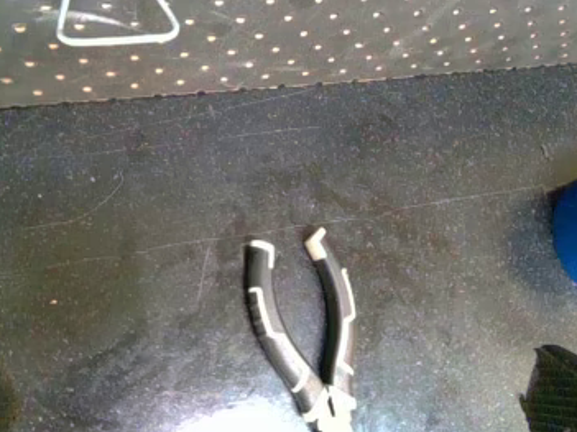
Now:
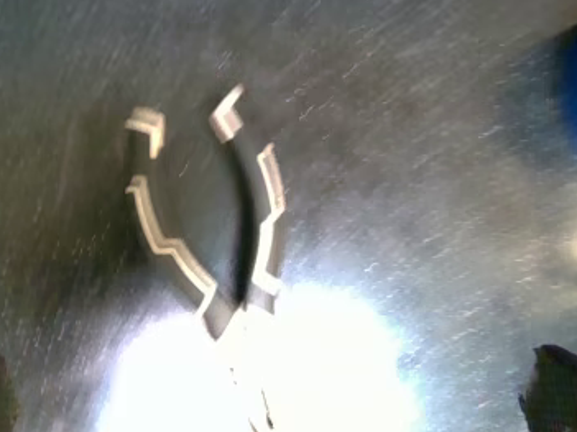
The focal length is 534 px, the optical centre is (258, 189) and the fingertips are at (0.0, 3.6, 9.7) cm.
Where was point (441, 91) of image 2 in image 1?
[468, 229]
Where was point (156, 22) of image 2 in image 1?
[270, 174]
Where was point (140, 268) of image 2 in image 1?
[252, 353]
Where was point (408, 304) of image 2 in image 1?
[449, 394]
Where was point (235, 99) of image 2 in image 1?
[325, 229]
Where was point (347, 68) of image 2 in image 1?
[400, 211]
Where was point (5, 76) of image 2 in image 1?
[168, 207]
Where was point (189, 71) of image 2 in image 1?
[291, 208]
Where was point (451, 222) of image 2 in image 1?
[479, 329]
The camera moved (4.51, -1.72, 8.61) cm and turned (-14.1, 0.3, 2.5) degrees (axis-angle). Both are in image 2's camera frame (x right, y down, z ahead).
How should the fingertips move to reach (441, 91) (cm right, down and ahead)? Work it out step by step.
Same point in image 1: (468, 229)
Lens distortion: small
Corrected for the turn = (468, 229) rotated by (14.1, -0.3, -2.5) degrees = (466, 87)
Disparity in x = 466 - 441 = 25 px
Pixels from centre = 466 - 258 = 208 px
Depth = (focal length * move right - pixels from centre * move ahead) / disparity = (534 * 4.51 - 208 * 8.61) / 25 = (2408.34 - 1790.88) / 25 = 617.46 / 25 = 24.7 cm
Right of the camera = (x - centre x) * depth / focal length = (441 - 258) * 24.7 / 534 = 8.5 cm
Down from the camera = (y - centre y) * depth / focal length = (91 - 189) * 24.7 / 534 = -4.5 cm
From the fingertips = (right, down, depth) - fingertips = (8.5, -4.5, 24.7) - (0.0, 3.6, 9.7) = (8.5, -8.1, 15.0) cm
Is that point where the fingertips would close? no
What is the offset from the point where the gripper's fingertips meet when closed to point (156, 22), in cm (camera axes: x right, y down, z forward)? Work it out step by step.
Same point in image 1: (270, 174)
Lens distortion: small
Corrected for the turn = (270, 174) rotated by (14.1, -0.3, -2.5) degrees = (264, 38)
Disparity in x = 264 - 156 = 108 px
Pixels from centre = 264 - 258 = 6 px
Depth = (focal length * move right - pixels from centre * move ahead) / disparity = (534 * 4.51 - 6 * 8.61) / 108 = (2408.34 - 51.66) / 108 = 2356.68 / 108 = 21.8 cm
Right of the camera = (x - centre x) * depth / focal length = (156 - 258) * 21.8 / 534 = -4.2 cm
Down from the camera = (y - centre y) * depth / focal length = (22 - 189) * 21.8 / 534 = -6.8 cm
From the fingertips = (right, down, depth) - fingertips = (-4.2, -6.8, 21.8) - (0.0, 3.6, 9.7) = (-4.2, -10.4, 12.1) cm
Is that point where the fingertips would close? no
